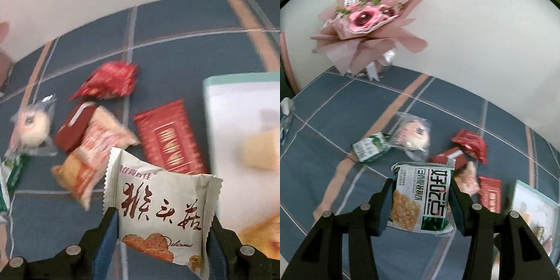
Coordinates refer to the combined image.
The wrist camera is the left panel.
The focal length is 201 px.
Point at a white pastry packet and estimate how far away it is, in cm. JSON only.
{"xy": [162, 206], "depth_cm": 10.7}
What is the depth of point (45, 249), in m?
0.22
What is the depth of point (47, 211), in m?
0.23
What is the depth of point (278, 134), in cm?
18.7
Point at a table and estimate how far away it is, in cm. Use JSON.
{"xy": [186, 27], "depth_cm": 27.4}
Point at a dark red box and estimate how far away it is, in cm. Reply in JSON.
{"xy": [74, 126], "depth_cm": 23.5}
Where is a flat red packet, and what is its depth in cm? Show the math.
Location: (170, 138)
Opposite edges: (144, 152), (194, 135)
Size in pixels = √((194 - 144)² + (152 - 135)²) = 53 px
True size ≈ 5.5 cm
Distance from the camera = focal length × true size / size in pixels = 201 × 5.5 / 53 = 20.9 cm
